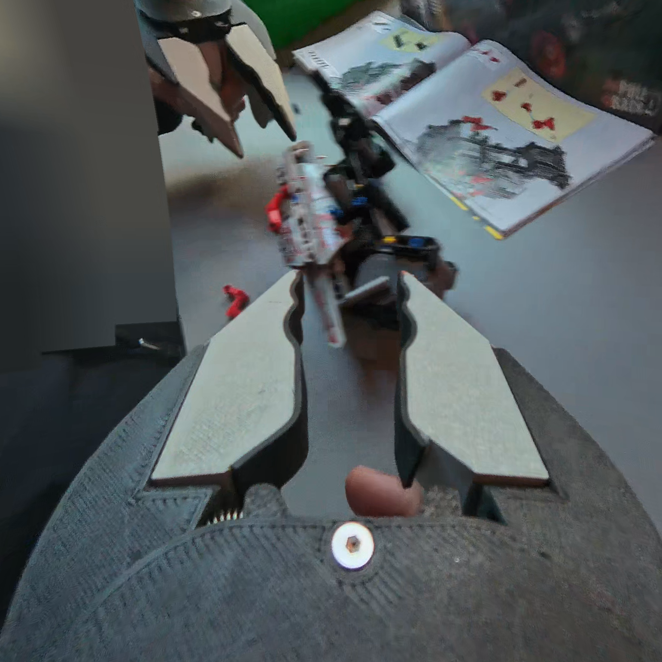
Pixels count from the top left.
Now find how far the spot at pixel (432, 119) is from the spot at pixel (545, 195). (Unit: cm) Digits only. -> 12.3
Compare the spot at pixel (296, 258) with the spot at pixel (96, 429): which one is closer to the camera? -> spot at pixel (296, 258)
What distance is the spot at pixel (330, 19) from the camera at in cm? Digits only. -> 45.4
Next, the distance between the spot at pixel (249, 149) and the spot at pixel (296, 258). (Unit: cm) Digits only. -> 24.6
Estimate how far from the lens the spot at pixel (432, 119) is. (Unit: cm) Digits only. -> 28.4
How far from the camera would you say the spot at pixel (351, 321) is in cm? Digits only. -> 24.2
